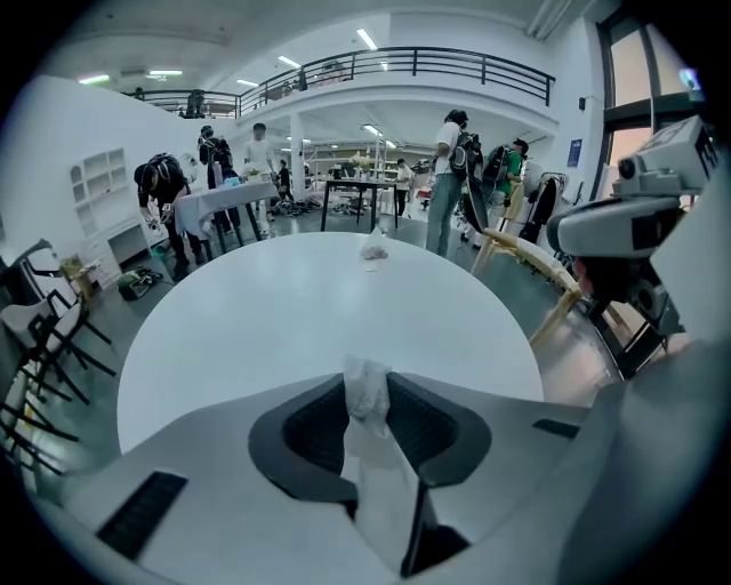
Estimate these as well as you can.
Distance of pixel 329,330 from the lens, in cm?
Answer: 18.0 centimetres or so.
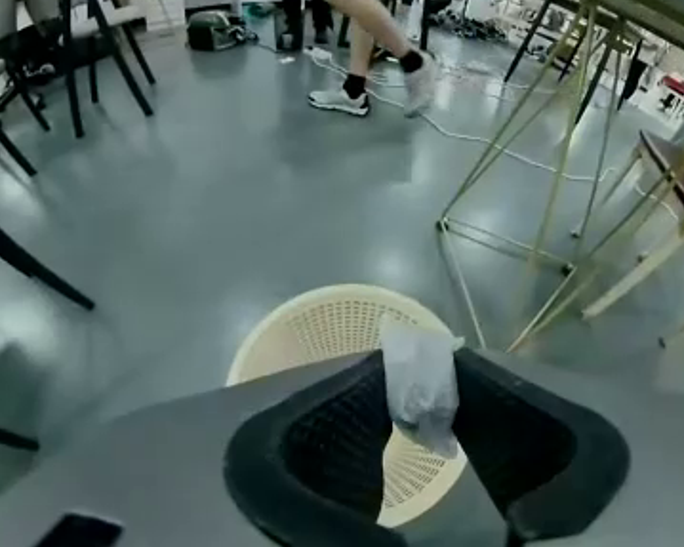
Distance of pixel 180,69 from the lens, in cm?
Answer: 154.3 centimetres or so.
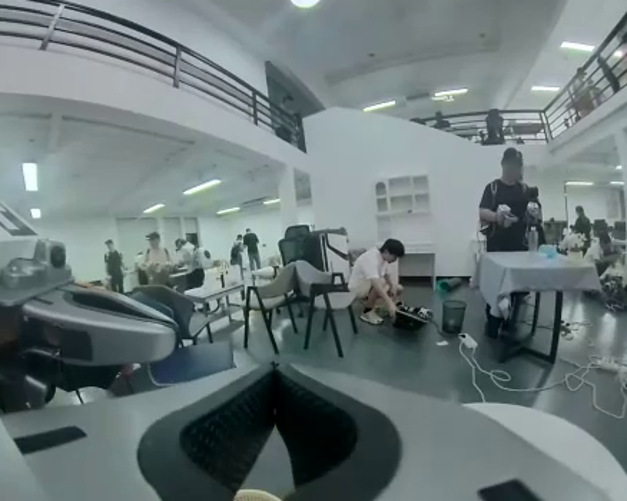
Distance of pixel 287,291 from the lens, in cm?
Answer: 194.3 centimetres or so.
